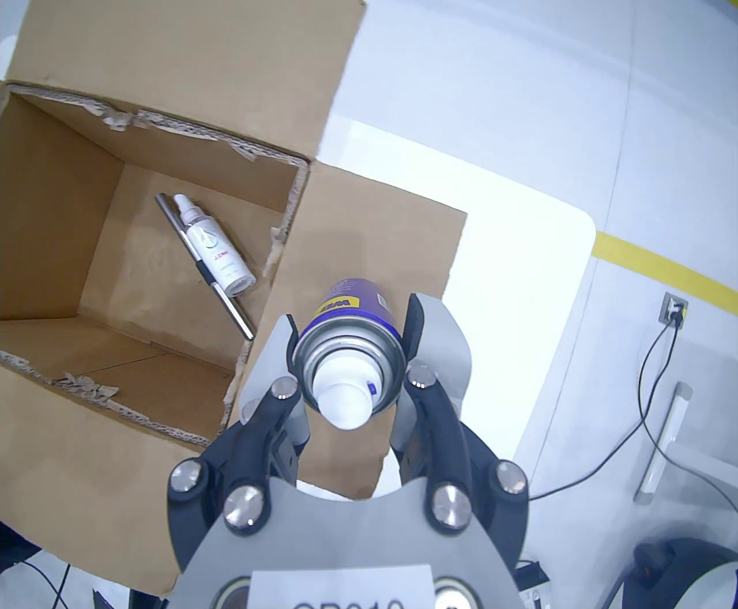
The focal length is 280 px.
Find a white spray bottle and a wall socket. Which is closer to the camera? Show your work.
White spray bottle: at (219, 254), depth ≈ 32.2 cm
Wall socket: at (665, 320), depth ≈ 100.1 cm
Comparison: 32.2 < 100.1
Closer to the camera: white spray bottle
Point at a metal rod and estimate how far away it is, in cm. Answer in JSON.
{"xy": [232, 305], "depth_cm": 34.7}
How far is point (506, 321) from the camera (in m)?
0.371
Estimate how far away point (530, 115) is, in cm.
105.7
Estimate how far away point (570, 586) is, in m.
0.907
